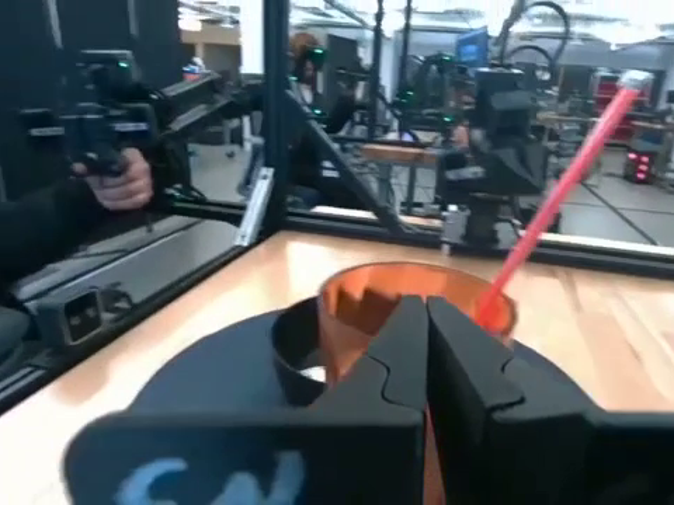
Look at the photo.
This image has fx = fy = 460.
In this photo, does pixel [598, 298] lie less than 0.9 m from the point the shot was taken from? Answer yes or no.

yes

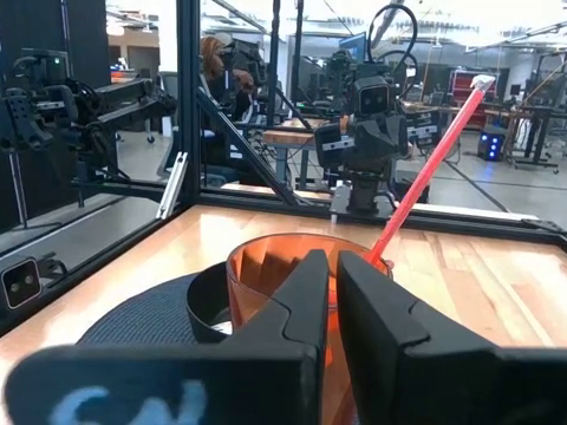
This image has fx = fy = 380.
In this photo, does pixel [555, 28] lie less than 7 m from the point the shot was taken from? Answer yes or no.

yes

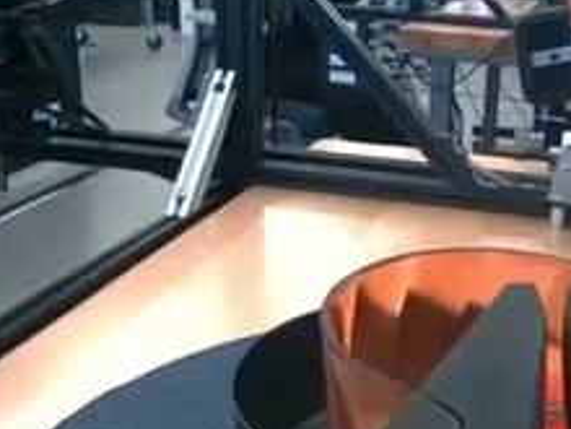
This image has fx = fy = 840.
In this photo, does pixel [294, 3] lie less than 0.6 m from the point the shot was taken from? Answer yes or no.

no

